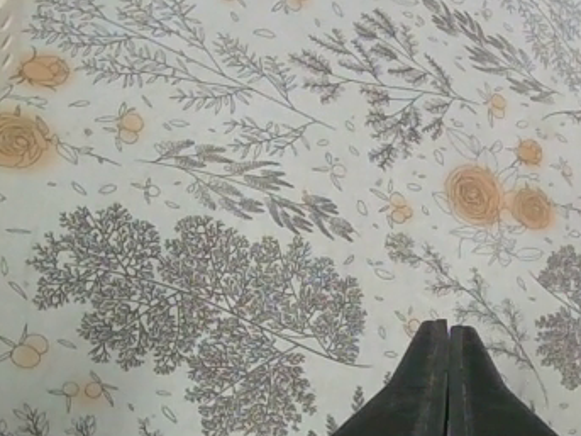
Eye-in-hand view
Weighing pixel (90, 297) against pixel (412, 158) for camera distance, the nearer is pixel (90, 297).
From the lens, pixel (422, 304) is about 39.2 cm away.
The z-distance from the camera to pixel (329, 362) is 36.7 cm.
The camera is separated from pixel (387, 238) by 40.0 cm.
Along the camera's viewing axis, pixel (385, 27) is 44.9 cm out.
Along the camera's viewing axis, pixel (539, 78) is 47.2 cm out.
